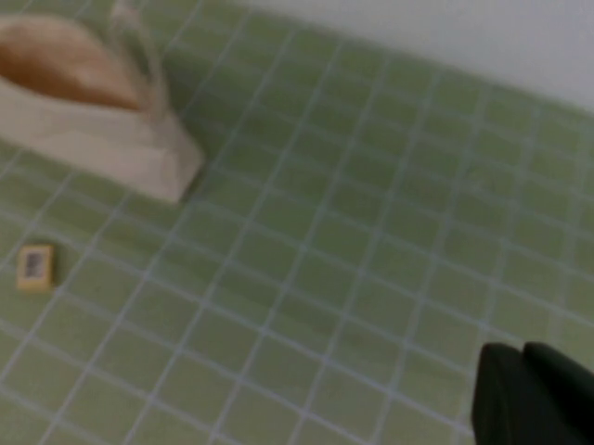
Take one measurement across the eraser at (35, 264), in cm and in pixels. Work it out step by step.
Actual size ≈ 3.7 cm
Opposite edges: (35, 244), (35, 291)
Apparent size = 291 - 244 = 47 px
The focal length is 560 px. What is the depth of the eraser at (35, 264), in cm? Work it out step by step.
Depth = focal length * actual size / apparent size = 560 * 3.7 / 47 = 44.1 cm
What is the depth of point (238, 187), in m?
0.460
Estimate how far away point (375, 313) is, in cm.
41.9
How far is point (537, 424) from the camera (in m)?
0.082
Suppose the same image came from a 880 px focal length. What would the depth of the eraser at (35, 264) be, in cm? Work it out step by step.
Depth = focal length * actual size / apparent size = 880 * 3.7 / 47 = 69.3 cm
